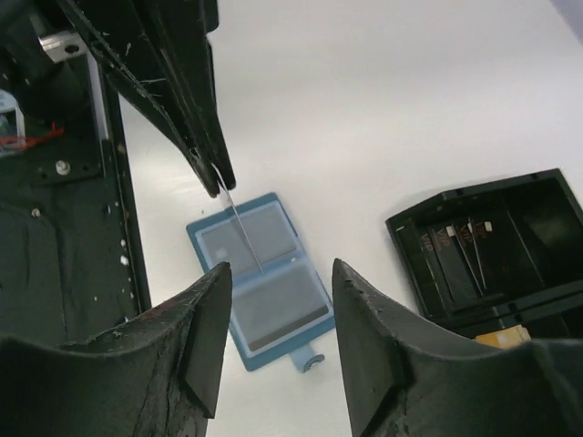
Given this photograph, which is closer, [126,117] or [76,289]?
[76,289]

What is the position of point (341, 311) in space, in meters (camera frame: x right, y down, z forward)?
(0.018, 0.032, 0.128)

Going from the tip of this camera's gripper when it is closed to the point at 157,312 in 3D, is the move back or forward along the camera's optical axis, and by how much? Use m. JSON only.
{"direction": "back", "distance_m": 0.058}

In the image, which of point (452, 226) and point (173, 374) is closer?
point (173, 374)

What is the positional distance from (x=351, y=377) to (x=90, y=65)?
1.553 ft

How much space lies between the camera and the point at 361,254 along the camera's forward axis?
386mm

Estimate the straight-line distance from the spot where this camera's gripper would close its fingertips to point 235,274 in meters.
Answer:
0.212

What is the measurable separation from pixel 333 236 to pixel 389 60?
28.1 cm

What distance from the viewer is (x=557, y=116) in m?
0.502

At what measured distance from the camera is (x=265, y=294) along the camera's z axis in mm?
349

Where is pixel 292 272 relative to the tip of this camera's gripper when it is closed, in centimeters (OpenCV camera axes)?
(0.5, 3.1, 21.2)

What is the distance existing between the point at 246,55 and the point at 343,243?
0.281 metres

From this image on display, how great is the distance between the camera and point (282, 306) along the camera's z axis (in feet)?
1.138

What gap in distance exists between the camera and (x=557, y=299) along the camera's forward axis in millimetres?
311

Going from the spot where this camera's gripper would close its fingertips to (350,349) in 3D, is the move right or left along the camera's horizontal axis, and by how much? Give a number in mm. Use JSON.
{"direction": "right", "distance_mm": 22}

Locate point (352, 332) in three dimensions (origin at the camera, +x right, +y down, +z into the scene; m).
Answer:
(0.019, 0.034, 0.109)

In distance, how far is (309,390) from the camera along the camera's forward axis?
33.0 cm

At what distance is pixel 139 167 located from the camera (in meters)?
0.389

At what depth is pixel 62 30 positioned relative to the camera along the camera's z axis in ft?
0.515

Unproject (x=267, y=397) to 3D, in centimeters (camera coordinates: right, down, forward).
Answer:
(-2.2, 16.0, 32.3)

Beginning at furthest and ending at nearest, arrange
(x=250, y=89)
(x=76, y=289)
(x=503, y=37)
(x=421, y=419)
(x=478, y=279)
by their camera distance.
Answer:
(x=503, y=37) → (x=250, y=89) → (x=478, y=279) → (x=76, y=289) → (x=421, y=419)

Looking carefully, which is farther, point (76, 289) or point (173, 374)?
point (76, 289)

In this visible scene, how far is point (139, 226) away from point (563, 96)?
0.607 m

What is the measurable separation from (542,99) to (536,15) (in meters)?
0.179

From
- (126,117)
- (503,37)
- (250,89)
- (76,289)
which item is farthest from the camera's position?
(503,37)

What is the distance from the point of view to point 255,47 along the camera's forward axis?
475 mm

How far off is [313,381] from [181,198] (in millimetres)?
228
